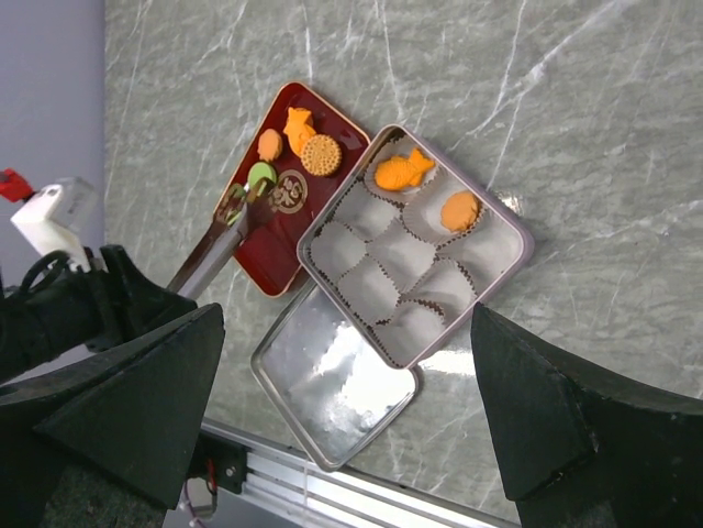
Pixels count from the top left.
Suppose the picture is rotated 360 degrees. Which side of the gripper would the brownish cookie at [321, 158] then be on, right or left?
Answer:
Left.
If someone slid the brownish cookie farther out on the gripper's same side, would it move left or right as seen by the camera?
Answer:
Left.
